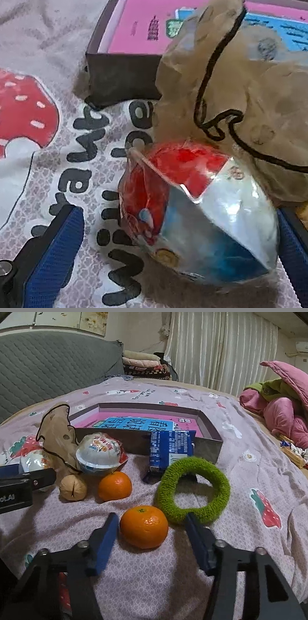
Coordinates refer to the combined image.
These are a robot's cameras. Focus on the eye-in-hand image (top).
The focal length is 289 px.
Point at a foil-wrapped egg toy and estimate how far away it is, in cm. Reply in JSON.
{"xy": [198, 218], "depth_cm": 8.6}
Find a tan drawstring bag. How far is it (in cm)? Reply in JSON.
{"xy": [245, 92], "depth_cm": 10.4}
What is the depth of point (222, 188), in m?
0.09
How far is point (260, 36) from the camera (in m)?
0.10
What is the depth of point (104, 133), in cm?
15.9
